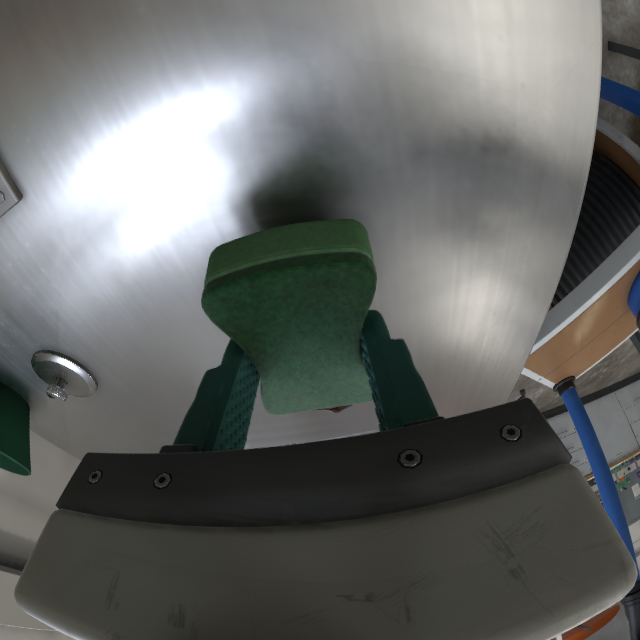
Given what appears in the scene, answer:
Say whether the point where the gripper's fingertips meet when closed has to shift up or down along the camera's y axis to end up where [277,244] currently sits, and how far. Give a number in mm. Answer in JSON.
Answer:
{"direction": "up", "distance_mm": 37}

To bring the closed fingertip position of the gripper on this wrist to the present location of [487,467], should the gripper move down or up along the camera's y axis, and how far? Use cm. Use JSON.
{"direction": "down", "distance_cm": 1.7}

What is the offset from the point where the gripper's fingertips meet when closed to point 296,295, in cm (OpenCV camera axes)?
(-0.3, -1.8, -3.8)

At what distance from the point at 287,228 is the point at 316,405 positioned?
0.095m

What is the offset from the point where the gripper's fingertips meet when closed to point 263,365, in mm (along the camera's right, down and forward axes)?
(-18, 10, -14)

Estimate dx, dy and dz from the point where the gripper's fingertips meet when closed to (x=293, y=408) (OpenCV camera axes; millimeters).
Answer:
(-9, 38, 20)

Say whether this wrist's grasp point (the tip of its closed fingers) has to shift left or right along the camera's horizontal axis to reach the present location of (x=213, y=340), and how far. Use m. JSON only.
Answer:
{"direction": "left", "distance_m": 0.065}

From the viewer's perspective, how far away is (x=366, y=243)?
0.383 feet

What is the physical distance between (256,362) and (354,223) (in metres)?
0.068

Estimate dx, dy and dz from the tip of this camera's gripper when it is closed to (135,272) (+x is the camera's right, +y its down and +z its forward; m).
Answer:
(-0.097, -0.036, 0.012)

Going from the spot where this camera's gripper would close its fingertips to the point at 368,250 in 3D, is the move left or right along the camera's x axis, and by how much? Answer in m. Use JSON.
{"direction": "right", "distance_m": 0.023}

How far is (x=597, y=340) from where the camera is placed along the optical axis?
1.352 feet

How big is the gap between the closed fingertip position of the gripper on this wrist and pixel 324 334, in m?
0.024

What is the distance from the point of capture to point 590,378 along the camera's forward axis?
2.507m

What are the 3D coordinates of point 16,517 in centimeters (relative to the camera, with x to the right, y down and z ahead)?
(-44.2, 28.7, 27.5)

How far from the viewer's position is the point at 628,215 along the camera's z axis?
19.48 inches

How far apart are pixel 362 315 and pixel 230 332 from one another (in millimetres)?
50

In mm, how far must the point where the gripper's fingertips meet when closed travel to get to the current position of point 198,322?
84

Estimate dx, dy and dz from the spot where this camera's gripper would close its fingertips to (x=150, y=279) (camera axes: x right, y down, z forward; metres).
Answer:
(-0.090, -0.032, 0.017)

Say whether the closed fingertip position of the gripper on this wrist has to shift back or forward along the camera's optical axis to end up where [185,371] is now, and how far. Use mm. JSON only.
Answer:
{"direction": "forward", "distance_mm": 83}
